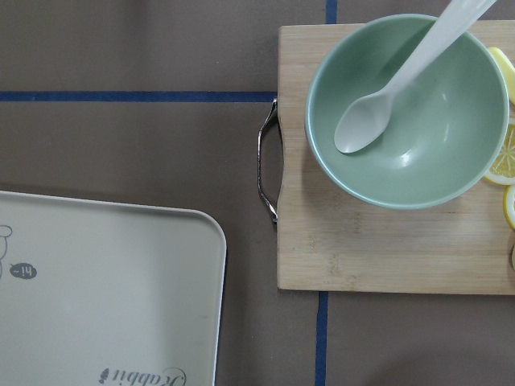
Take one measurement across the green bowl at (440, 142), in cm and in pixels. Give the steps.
True size ≈ 13.5 cm
Edge pixels: (316, 71), (497, 153)
Size in the image = √((497 − 316)² + (153 − 71)²) = 199 px
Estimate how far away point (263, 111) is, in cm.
35.2
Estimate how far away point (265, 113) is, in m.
0.352
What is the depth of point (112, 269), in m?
0.366
